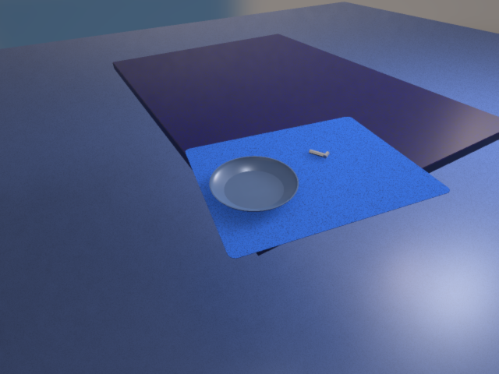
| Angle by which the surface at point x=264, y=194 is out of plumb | 90° |
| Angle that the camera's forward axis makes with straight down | 51° |
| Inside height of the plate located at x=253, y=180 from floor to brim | 20 millimetres |
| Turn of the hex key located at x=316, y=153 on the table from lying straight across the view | 31° |
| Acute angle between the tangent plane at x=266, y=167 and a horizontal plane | 32° |
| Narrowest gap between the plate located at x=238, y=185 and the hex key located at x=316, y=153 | 95 millimetres |
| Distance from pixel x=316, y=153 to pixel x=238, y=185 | 206 millimetres |
